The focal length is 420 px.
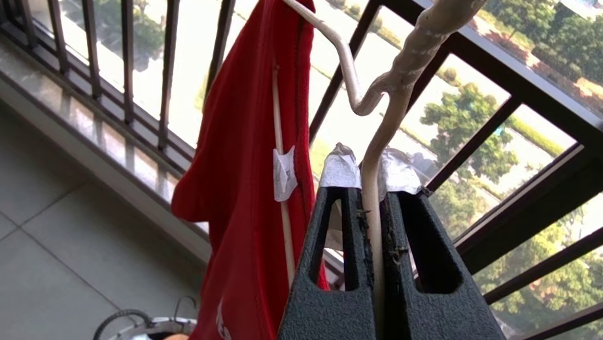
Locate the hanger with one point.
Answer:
(397, 77)

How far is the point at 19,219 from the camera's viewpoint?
112.0 centimetres

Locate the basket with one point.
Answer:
(126,325)

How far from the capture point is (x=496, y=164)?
0.587 metres

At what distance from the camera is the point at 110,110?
104.9 centimetres

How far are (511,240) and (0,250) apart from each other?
44.49 inches

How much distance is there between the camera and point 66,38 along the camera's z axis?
43.53 inches

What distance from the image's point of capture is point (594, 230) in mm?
553

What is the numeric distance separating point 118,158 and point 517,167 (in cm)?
85.7

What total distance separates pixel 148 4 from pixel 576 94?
734 millimetres

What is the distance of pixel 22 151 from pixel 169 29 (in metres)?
0.684

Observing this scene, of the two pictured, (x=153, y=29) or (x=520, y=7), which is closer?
(x=520, y=7)

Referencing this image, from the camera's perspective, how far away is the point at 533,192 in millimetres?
569

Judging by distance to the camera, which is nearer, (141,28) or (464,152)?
(464,152)

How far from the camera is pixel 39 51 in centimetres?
116.8

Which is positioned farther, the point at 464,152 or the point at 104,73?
the point at 104,73

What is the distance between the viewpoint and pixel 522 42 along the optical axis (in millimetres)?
486

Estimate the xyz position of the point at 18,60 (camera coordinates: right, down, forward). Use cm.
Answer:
(-71.5, -27.7, 115.0)

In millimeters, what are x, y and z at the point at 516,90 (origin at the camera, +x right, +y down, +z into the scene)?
(256, -94, 496)
